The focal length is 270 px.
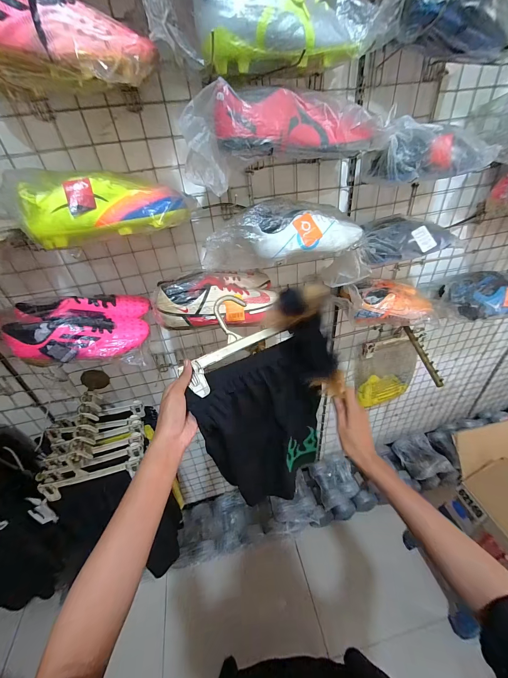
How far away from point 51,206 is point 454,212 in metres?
0.987

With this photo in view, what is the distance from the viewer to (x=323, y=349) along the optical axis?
0.474 m

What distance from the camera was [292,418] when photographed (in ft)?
1.842

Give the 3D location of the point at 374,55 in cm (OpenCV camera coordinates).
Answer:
(23.9, -56.0, 52.7)

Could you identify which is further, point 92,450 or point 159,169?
point 92,450

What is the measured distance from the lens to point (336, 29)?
14.28 inches

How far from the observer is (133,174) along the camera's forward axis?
538 mm

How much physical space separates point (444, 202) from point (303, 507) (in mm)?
1300

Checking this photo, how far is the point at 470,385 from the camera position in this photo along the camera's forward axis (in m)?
1.370

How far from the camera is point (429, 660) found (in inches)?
37.50

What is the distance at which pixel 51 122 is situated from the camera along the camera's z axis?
47.8cm

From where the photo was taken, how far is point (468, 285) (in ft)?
2.554

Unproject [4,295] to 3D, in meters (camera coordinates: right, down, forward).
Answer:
(-0.561, -0.097, 0.599)

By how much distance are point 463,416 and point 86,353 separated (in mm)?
1851

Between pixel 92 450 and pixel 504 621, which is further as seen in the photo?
pixel 92 450

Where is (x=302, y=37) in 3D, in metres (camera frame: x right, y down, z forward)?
(0.066, -0.412, 0.365)

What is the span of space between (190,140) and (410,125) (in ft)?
1.282

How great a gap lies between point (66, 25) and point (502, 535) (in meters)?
1.272

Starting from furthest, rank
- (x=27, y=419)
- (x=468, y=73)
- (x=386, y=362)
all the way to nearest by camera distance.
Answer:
(x=386, y=362) > (x=27, y=419) > (x=468, y=73)

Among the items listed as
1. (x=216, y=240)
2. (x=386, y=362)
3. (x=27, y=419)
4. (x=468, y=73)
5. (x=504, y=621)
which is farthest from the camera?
(x=386, y=362)

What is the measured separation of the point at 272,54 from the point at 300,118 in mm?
82

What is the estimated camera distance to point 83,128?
19.44 inches
